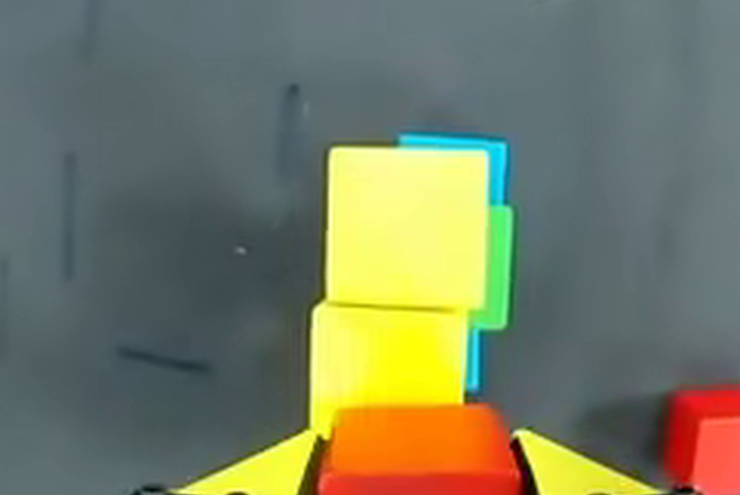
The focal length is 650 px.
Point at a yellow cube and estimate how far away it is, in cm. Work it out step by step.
Location: (403, 210)
Opposite edges: (327, 229), (486, 229)
Apparent span = 486 − 327 = 159 px
True span ≈ 3.1 cm
Distance from the camera = focal length × true span / apparent span = 650 × 3.1 / 159 = 12.7 cm
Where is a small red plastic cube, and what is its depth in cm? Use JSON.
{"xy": [726, 428], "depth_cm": 17.7}
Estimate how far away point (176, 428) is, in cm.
21.7
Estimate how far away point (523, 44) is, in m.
0.21
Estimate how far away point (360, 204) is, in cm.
12.4
